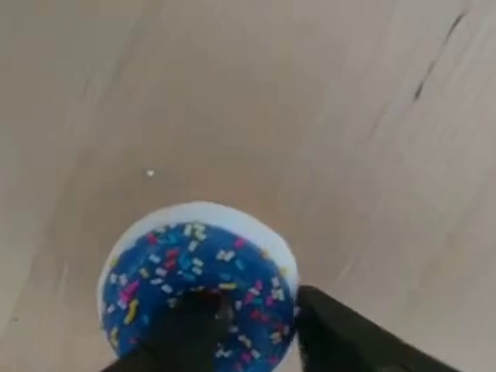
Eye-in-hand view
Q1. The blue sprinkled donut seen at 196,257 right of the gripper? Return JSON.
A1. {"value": false}

